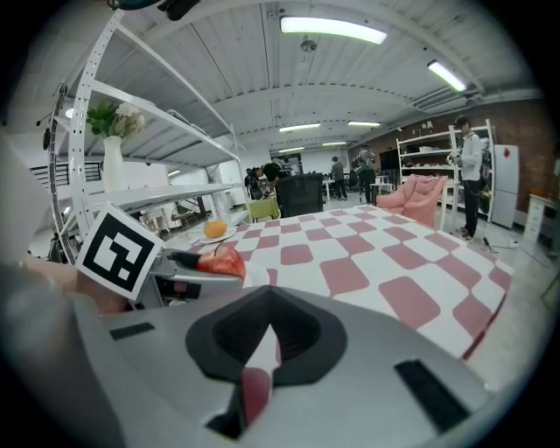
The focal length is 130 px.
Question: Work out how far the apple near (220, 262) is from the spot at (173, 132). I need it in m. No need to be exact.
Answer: 1.01

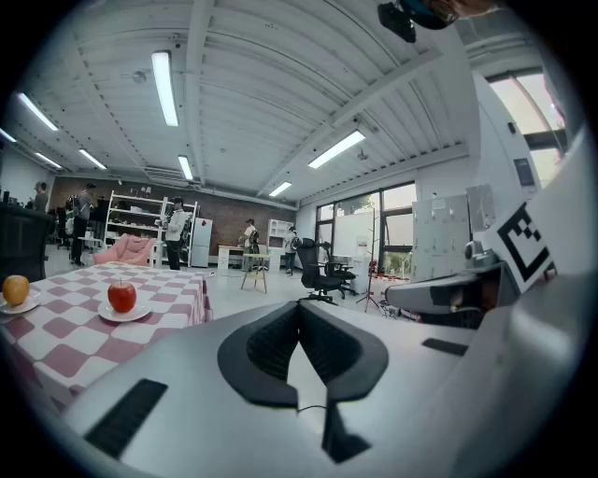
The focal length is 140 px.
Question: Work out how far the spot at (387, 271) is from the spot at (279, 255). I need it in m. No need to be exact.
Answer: 3.53

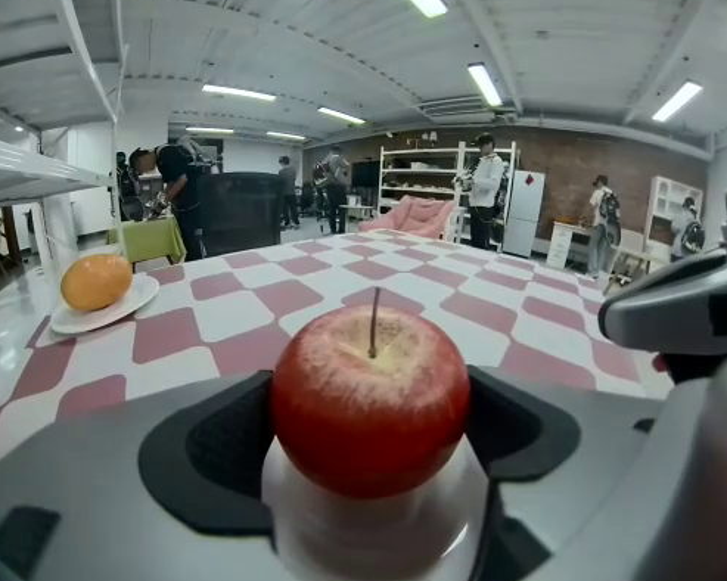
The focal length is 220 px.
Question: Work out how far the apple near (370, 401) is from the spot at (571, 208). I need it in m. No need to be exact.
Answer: 4.80

